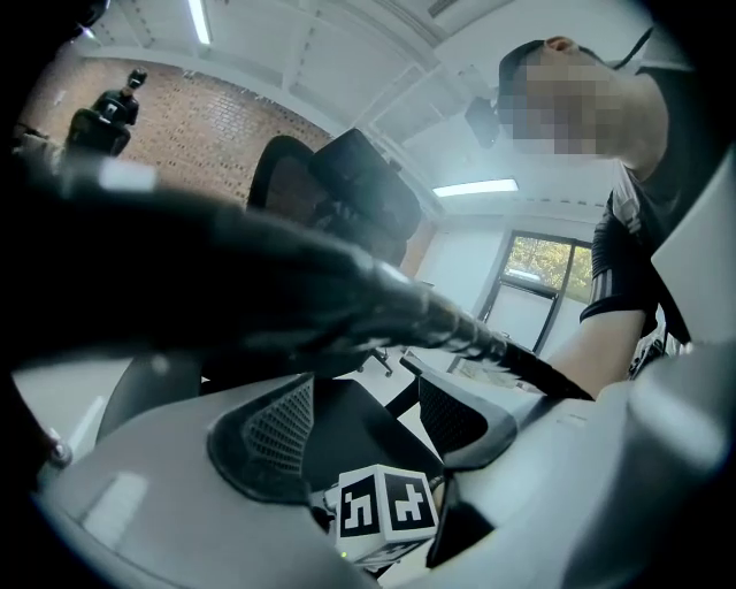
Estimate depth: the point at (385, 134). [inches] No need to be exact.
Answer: 71 inches
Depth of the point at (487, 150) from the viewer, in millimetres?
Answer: 1458 millimetres
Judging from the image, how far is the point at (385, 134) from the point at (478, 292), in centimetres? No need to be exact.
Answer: 251 centimetres
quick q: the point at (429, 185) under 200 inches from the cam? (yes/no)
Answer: yes
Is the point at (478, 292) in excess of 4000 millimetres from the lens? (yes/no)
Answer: no
